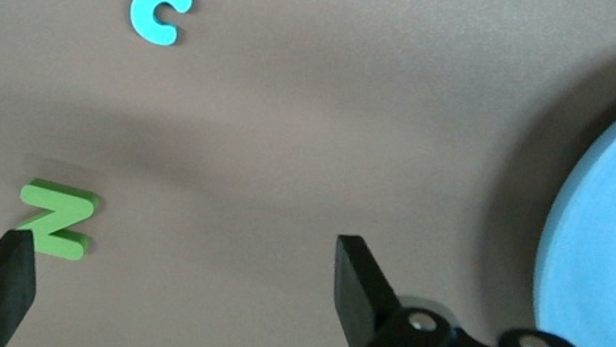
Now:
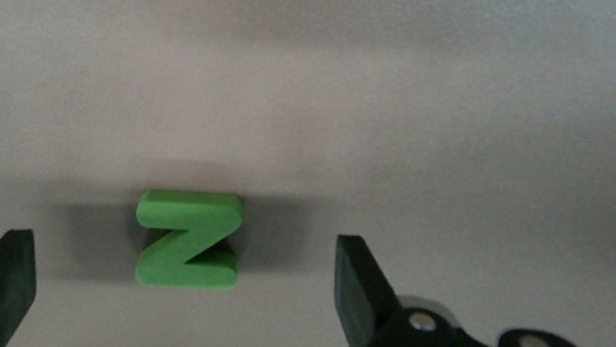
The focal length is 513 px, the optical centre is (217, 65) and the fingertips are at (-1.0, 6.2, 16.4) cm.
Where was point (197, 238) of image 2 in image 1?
[60, 218]
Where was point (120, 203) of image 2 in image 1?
[10, 183]
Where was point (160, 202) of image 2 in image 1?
[39, 188]
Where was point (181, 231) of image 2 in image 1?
[50, 211]
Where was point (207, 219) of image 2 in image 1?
[70, 206]
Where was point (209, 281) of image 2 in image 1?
[63, 251]
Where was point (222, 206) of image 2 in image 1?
[82, 198]
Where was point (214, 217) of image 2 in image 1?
[75, 205]
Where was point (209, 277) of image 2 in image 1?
[63, 248]
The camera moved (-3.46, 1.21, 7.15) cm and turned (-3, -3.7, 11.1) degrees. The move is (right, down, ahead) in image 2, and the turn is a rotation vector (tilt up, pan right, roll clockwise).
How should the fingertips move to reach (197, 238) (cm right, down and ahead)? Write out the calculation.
In image 1: (60, 218)
Lens distortion: small
Corrected for the turn = (60, 218) rotated by (3, 3.7, -11.1) degrees = (126, 210)
Disparity in x = 126 - 197 = -71 px
Pixels from centre = 126 - 217 = -91 px
Depth = (focal length * move right - pixels from centre * move ahead) / disparity = (513 * (-3.46) - (-91) * 7.15) / (-71) = (-1774.98 - (-650.65)) / (-71) = -1124.33 / (-71) = 15.8 cm
Right of the camera = (x - centre x) * depth / focal length = (197 - 217) * 15.8 / 513 = -0.6 cm
Down from the camera = (y - centre y) * depth / focal length = (238 - 65) * 15.8 / 513 = 5.3 cm
Offset = (right, down, depth) - fingertips = (-0.6, 5.3, 15.8) - (-1.0, 6.2, 16.4) = (0.4, -0.9, -0.6) cm
Is that point where the fingertips would close? yes
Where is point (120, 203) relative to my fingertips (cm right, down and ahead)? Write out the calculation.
In image 1: (10, 183)
Lens distortion: small
Corrected for the turn = (10, 183) rotated by (3, 3.7, -11.1) degrees = (73, 186)
Disparity in x = 73 - 120 = -47 px
Pixels from centre = 73 - 217 = -144 px
Depth = (focal length * move right - pixels from centre * move ahead) / disparity = (513 * (-3.46) - (-144) * 7.15) / (-47) = (-1774.98 - (-1029.6)) / (-47) = -745.38 / (-47) = 15.9 cm
Right of the camera = (x - centre x) * depth / focal length = (120 - 217) * 15.9 / 513 = -3.0 cm
Down from the camera = (y - centre y) * depth / focal length = (203 - 65) * 15.9 / 513 = 4.3 cm
Offset = (right, down, depth) - fingertips = (-3.0, 4.3, 15.9) - (-1.0, 6.2, 16.4) = (-2.0, -1.9, -0.5) cm
Is that point where the fingertips would close? no
